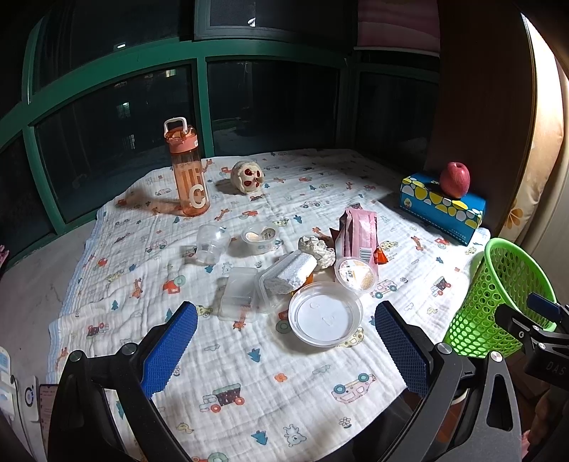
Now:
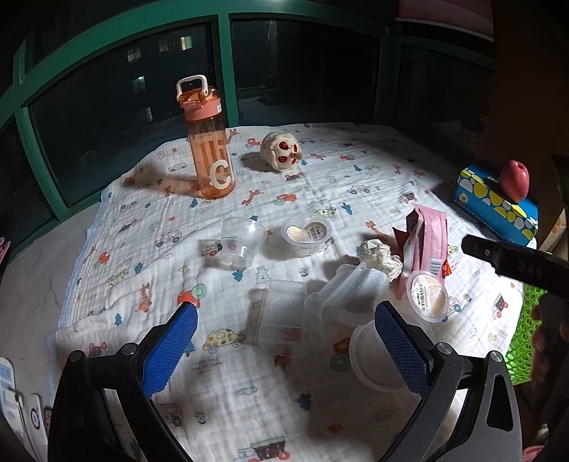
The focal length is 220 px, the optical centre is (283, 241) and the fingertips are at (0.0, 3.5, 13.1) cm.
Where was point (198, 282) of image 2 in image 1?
[179, 274]
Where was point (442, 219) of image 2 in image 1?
[371, 217]
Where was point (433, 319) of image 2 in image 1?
[362, 292]
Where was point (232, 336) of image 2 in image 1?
[203, 310]
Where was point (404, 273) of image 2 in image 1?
[337, 260]
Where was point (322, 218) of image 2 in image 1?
[275, 226]
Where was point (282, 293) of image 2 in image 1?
[239, 276]
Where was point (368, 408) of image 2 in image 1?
[309, 363]
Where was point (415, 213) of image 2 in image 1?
[345, 214]
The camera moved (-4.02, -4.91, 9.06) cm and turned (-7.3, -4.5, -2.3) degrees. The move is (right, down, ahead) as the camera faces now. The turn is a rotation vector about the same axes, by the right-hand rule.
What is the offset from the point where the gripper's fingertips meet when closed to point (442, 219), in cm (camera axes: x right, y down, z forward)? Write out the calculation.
In image 1: (371, 217)
Lens distortion: too large to triangulate
Estimated depth ≈ 24.8 cm
Right of the camera ≈ 22.3 cm
Down from the camera ≈ -3.1 cm
Offset = (right, down, depth) - fingertips = (22.3, -3.1, 24.8) - (0.0, 3.5, 13.1) = (22.3, -6.6, 11.7) cm
Would the fingertips close on that exact spot? no
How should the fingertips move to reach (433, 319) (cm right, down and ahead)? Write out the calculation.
In image 1: (362, 292)
Lens distortion: too large to triangulate
Estimated depth ≈ 19.7 cm
Right of the camera ≈ 17.1 cm
Down from the camera ≈ 8.9 cm
Offset = (right, down, depth) - fingertips = (17.1, 8.9, 19.7) - (0.0, 3.5, 13.1) = (17.1, 5.4, 6.6) cm
Would the fingertips close on that exact spot? no
